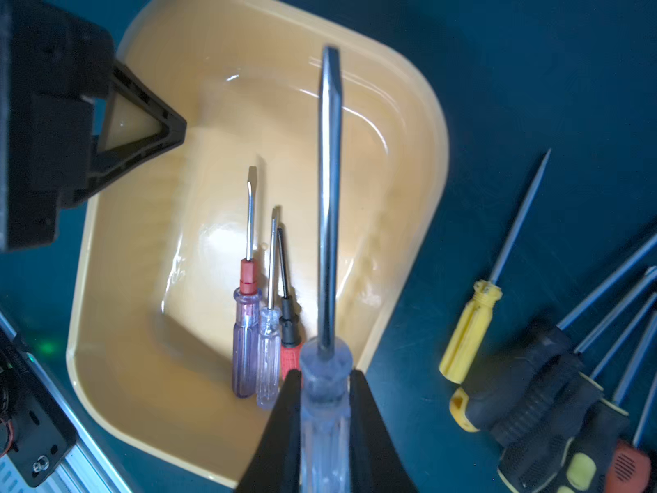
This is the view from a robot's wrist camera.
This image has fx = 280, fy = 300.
<question>Camera-to-spot at pixel [31, 27] range? Reply in plain English.</question>
<answer>2.7 inches, roughly.</answer>
<question>How far does the spot at pixel [207, 143] lie from the point of view of this shot? Reply in plain English.</question>
<answer>It's roughly 7.8 inches from the lens.</answer>
<question>the depth at the spot at pixel [176, 423]? Reply in plain English.</question>
<answer>7.3 inches or so.</answer>
<question>Distance of the spot at pixel [536, 67] from the lens? Reply in plain English.</question>
<answer>Its depth is about 7.6 inches.</answer>
<question>I want to know how far the spot at pixel [113, 278] is from the camera. Reply in plain English.</question>
<answer>Somewhere near 6.9 inches.</answer>
<question>How far from the camera would you say the spot at pixel [585, 174] is? Reply in plain English.</question>
<answer>Close to 7.6 inches.</answer>
